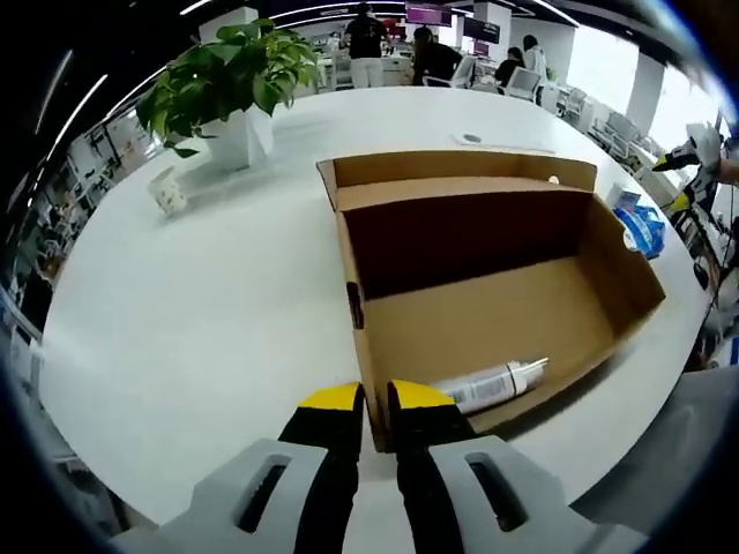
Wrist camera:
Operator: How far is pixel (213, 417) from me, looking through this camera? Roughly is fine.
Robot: Its depth is about 6 in.
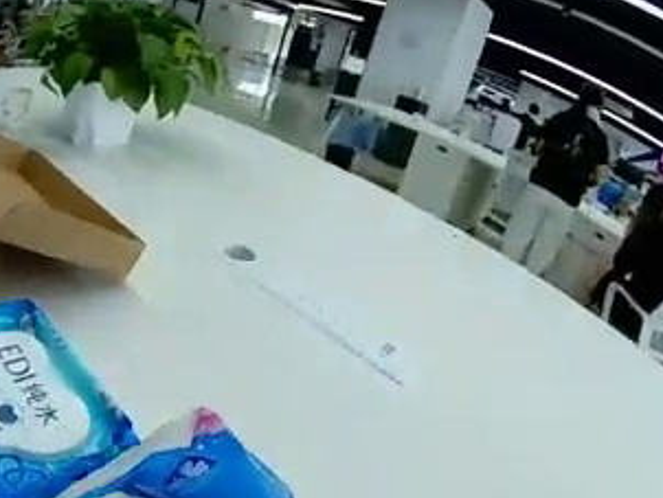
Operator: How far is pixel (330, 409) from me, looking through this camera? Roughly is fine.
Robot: Its depth is about 14 in.
